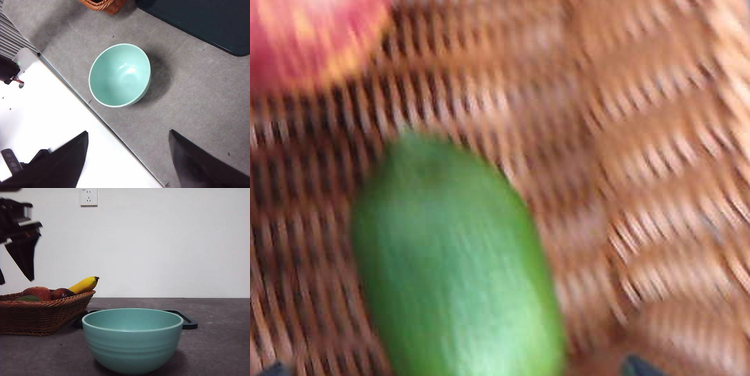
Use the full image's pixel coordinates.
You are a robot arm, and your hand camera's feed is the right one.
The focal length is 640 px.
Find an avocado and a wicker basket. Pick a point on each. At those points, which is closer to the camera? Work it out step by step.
Avocado: pixel (456, 286), depth ≈ 16.4 cm
Wicker basket: pixel (661, 168), depth ≈ 19.6 cm
Compare the depths: 16.4 < 19.6
Closer to the camera: avocado
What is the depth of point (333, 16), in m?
0.160
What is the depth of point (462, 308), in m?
0.163
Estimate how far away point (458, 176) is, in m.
0.172
